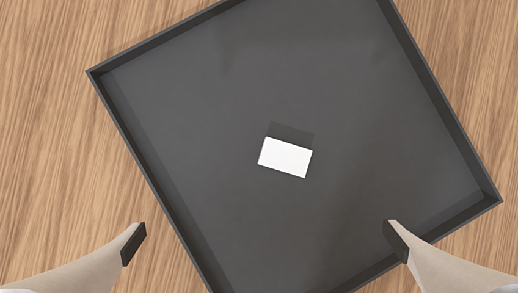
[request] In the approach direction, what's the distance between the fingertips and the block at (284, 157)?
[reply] 3.0 in
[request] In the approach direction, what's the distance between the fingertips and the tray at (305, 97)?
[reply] 4.0 in
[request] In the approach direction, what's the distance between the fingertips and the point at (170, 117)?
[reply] 3.6 in
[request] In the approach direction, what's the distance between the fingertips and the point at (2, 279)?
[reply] 2.1 in
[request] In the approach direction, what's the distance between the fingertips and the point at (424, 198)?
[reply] 3.3 in
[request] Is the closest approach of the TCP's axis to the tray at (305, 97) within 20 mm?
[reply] no
